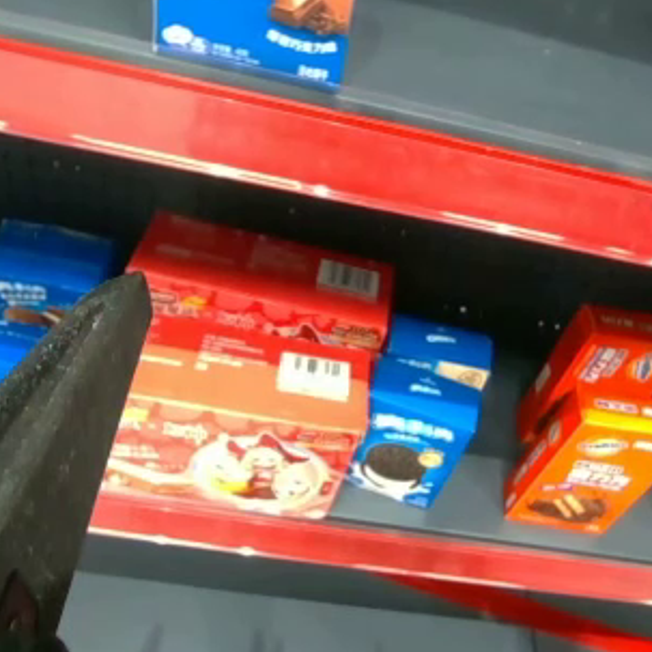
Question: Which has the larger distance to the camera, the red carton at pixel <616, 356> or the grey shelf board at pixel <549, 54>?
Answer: red carton

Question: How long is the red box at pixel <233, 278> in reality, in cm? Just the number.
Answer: 23.4

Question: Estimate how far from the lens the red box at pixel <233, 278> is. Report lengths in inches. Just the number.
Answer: 25.0

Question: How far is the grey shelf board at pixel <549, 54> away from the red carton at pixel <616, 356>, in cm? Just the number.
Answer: 33.1

